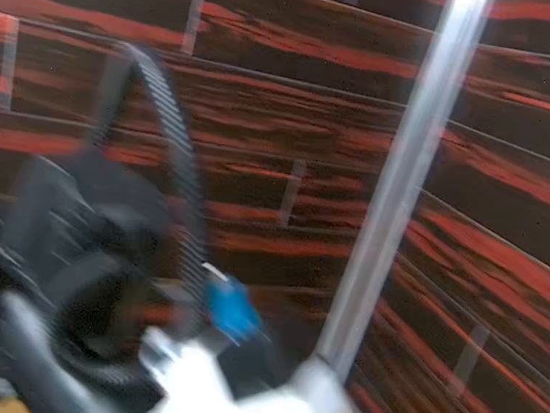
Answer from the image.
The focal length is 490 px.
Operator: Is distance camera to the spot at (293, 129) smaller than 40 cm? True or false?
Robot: false
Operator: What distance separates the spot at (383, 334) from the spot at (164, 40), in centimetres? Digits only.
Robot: 59.8
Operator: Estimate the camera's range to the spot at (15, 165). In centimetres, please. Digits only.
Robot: 61.5
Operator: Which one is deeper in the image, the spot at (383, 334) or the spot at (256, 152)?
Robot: spot at (383, 334)
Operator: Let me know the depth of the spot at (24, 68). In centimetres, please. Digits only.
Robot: 57.4
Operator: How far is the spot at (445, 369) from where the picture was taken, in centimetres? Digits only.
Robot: 79.8
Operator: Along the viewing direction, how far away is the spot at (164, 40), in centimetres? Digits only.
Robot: 64.3
